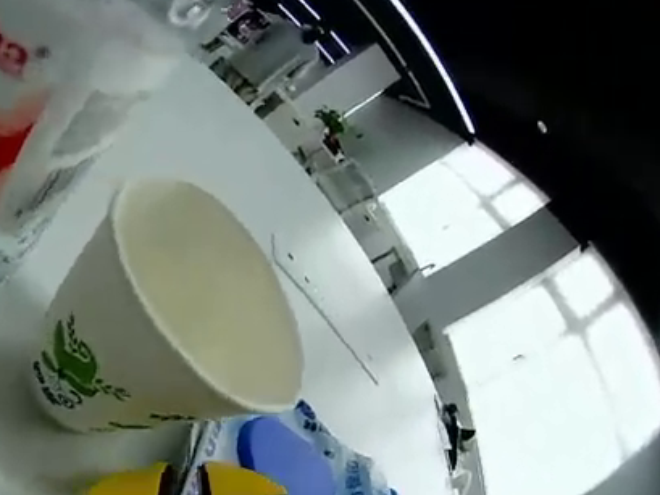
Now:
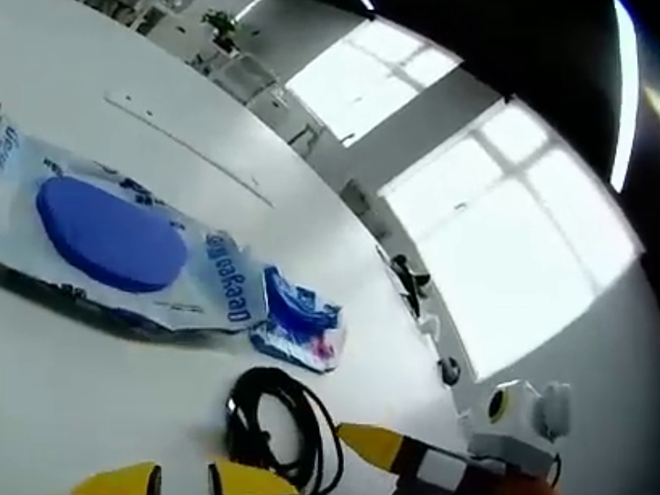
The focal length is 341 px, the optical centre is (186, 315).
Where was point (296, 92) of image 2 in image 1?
[387, 208]
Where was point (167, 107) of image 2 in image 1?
[313, 262]
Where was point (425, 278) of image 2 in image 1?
[470, 432]
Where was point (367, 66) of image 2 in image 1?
[459, 193]
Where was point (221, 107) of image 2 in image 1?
[344, 247]
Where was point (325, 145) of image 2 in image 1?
[413, 285]
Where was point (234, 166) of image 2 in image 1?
[357, 341]
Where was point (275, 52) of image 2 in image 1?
[374, 160]
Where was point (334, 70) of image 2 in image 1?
[428, 192]
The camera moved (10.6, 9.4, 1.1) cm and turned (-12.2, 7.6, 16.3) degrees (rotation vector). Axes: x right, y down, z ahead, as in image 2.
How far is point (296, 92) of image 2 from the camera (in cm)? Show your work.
In image 1: (387, 208)
Lens distortion: too large to triangulate
Estimated depth ~ 353.7 cm
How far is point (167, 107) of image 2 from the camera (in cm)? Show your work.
In image 1: (313, 262)
Lens distortion: too large to triangulate
Estimated depth ~ 42.5 cm
